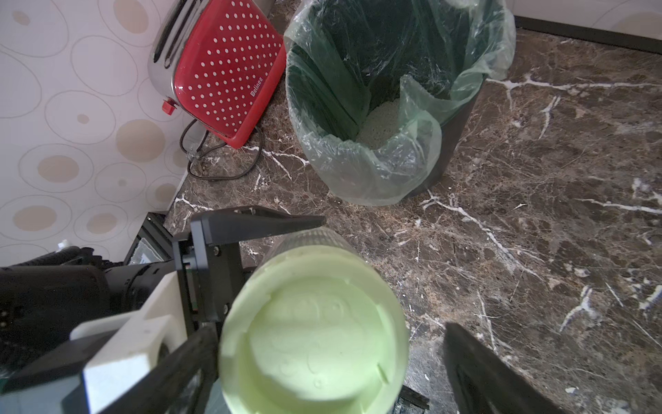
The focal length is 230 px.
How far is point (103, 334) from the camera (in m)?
0.103
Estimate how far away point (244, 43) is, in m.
0.472
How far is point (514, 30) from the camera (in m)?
0.175
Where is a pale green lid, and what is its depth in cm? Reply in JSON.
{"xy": [313, 352], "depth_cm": 9.5}
